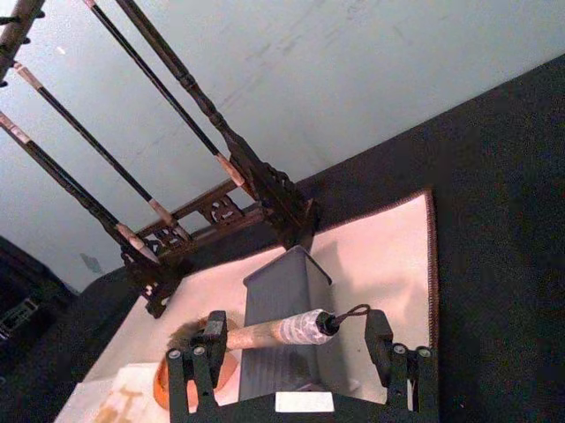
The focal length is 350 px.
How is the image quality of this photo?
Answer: Somewhat grainy and soft
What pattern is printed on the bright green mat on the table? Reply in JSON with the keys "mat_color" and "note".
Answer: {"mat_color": "white or cream", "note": "The mat is not green, and no printed pattern is visible on it."}
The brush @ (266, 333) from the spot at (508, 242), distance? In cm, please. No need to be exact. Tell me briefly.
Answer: Straight-line distance, the brush @ (266, 333) to the spot at (508, 242): 17 cm.
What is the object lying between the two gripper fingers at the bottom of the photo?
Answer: It is a thick brush with a wooden handle and a hanging loop at its end.
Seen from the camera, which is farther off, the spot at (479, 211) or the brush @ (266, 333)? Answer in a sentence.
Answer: Given the spot at (479, 211) and the brush @ (266, 333), the farther one from the lens is the spot at (479, 211).
